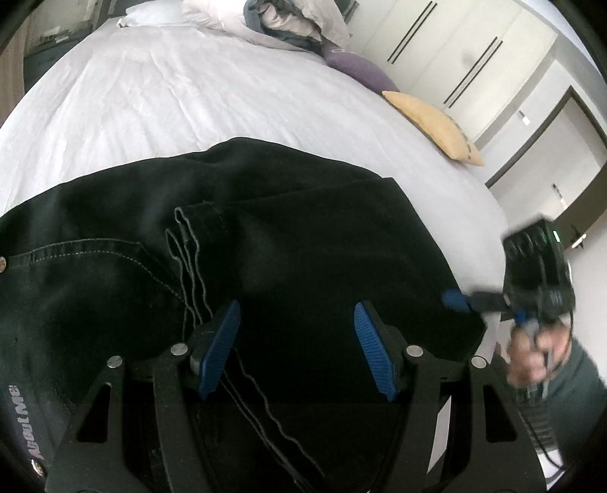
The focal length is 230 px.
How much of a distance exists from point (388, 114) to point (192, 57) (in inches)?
22.38

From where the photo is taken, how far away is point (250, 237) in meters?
0.148

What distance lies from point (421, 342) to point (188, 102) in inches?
15.47

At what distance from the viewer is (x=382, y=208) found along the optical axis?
231mm

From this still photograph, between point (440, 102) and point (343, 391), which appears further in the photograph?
point (440, 102)

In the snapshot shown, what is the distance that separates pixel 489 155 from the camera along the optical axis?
5.320 ft

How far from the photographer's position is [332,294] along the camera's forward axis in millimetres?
155

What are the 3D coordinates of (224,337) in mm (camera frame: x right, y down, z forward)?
(-28, 37, 83)

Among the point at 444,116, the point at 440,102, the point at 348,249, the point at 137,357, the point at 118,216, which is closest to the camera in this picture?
the point at 137,357

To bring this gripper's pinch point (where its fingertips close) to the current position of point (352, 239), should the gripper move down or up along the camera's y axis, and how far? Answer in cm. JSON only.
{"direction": "up", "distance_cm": 3.8}

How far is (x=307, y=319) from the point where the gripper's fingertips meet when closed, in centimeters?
1.6

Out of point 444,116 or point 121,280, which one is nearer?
point 121,280

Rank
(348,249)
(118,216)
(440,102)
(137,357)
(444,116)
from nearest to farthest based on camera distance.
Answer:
(137,357), (118,216), (348,249), (444,116), (440,102)

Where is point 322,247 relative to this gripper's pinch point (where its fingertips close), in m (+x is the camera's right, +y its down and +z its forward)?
(0.019, -0.032, 0.040)

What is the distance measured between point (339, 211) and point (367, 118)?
39.7 centimetres

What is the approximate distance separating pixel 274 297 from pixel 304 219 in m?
0.068

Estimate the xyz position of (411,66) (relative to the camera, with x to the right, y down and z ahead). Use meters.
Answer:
(1.093, -1.683, 1.556)

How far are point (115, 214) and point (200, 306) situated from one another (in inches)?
3.80

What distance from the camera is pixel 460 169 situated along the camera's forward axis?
0.656m

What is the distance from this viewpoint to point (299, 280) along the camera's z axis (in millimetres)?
149

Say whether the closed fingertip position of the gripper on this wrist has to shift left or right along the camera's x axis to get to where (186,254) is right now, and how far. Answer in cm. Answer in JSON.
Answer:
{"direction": "left", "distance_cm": 6.2}

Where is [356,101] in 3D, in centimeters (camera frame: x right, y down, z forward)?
(15.9, -38.1, 53.1)

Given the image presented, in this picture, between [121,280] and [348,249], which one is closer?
[121,280]

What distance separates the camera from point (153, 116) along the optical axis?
0.224 m

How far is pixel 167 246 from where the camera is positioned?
131 mm

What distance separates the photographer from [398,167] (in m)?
0.383

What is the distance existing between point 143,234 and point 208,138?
155 millimetres
